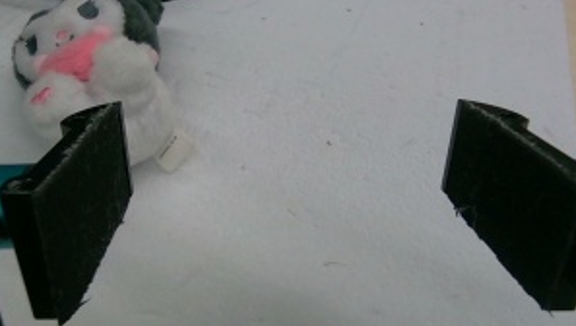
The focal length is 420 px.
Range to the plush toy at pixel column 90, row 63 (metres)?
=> Around 0.147 m.
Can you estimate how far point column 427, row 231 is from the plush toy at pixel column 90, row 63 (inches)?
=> Around 5.5 in.
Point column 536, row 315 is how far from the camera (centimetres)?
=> Around 14.5 cm.
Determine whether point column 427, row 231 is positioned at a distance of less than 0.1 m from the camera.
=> No.
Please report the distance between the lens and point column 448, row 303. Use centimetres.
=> Around 14.6 cm.
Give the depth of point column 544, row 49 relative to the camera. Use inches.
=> Around 10.0 in.
